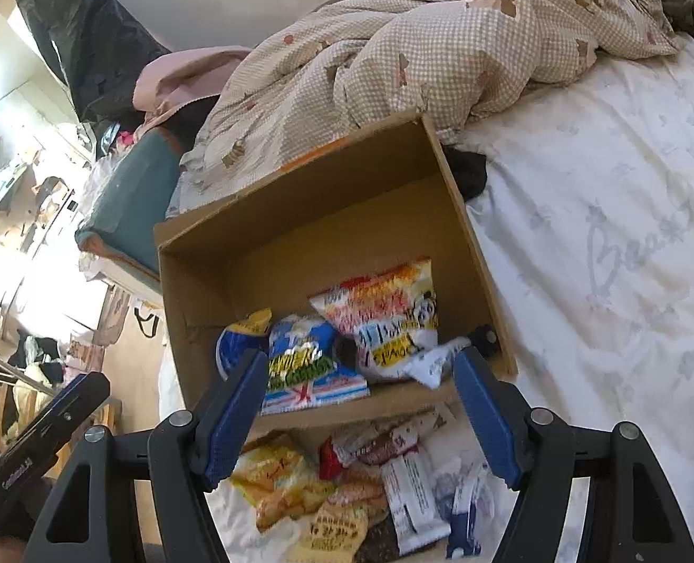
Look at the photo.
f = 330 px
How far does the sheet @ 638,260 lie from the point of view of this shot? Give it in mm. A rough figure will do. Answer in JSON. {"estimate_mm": 194}
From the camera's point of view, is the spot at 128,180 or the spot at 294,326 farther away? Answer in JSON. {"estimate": "spot at 128,180"}
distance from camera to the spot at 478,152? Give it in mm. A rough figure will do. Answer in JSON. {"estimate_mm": 344}
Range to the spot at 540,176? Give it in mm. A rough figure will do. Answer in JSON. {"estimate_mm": 287}
